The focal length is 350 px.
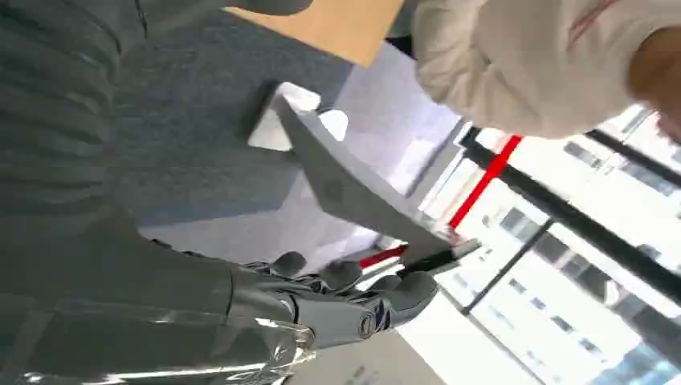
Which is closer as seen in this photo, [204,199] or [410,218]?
[410,218]

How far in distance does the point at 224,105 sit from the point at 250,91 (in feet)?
0.40

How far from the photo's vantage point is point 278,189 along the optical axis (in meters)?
1.97

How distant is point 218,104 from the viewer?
53.08 inches

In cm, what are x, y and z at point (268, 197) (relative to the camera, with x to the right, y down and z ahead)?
(-40.8, 1.6, 196.2)

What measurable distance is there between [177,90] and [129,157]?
30.0 centimetres

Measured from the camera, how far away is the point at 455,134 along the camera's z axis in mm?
3317

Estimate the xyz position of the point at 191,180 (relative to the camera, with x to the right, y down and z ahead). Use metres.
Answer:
(-0.644, -0.061, 1.495)

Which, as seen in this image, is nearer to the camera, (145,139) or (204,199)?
(145,139)

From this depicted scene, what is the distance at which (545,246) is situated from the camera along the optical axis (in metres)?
3.09

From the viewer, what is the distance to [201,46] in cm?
115.6

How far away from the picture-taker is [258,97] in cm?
145.3

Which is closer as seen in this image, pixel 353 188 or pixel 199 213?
pixel 353 188

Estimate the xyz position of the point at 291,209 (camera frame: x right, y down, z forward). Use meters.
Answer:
(-0.313, 0.094, 2.221)

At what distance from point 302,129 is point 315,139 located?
0.08m

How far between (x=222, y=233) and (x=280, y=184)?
15.99 inches

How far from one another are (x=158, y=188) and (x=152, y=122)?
0.31 meters

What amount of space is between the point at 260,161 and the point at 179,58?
0.66 metres

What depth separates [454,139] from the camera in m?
3.36

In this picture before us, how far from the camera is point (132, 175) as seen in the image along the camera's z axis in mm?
1287

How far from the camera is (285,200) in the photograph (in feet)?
6.86
